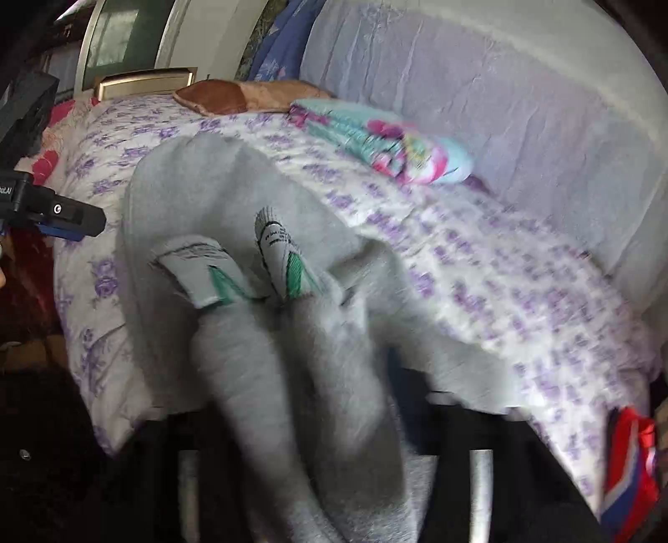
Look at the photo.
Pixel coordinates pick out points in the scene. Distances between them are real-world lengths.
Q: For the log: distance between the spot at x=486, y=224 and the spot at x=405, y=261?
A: about 16.6 in
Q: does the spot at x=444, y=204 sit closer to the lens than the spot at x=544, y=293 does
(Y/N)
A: N
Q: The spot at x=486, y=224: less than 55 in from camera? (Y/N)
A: Y
